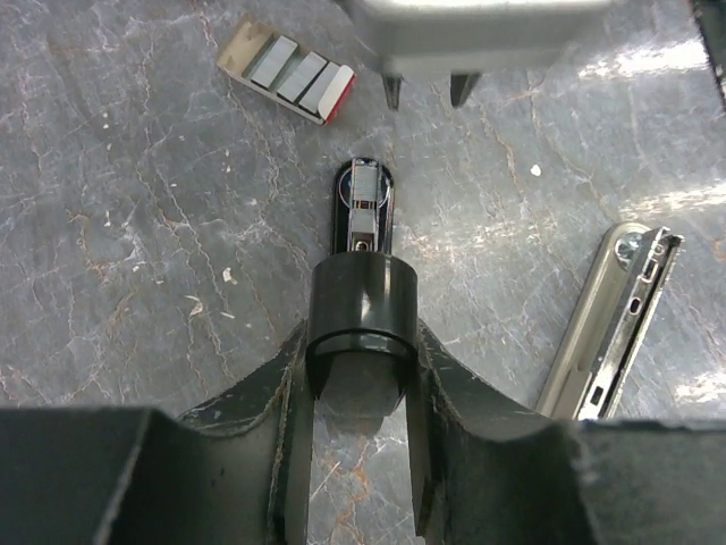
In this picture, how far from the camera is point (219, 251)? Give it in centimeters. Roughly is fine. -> 26 cm.
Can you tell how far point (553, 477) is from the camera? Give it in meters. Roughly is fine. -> 0.03 m.
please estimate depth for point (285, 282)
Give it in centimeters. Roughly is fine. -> 26 cm.
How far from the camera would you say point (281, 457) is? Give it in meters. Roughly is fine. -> 0.06 m.
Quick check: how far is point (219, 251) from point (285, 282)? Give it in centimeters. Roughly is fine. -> 4 cm.
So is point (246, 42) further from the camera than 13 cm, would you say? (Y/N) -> Y.
